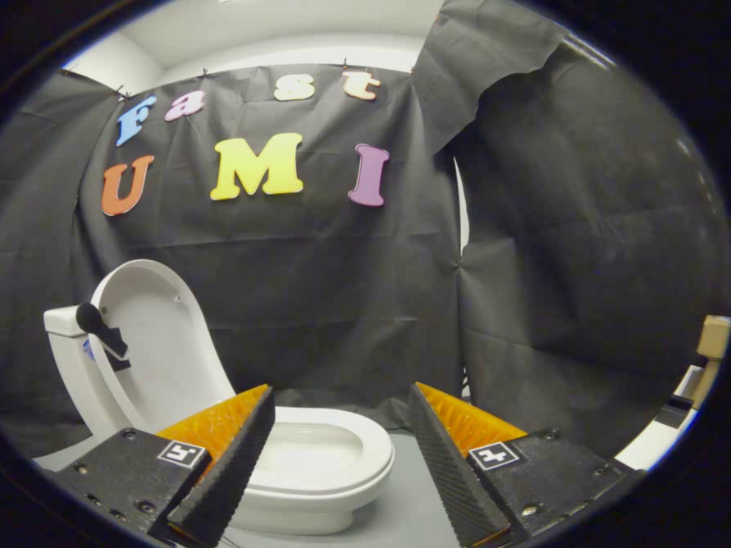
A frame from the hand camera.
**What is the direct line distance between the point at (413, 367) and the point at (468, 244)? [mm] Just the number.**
636

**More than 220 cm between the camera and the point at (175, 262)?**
no

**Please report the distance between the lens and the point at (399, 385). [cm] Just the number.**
109.4

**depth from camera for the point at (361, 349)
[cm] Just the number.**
109.8

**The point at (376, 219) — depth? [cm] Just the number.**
107.2

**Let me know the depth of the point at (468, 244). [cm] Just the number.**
95.7

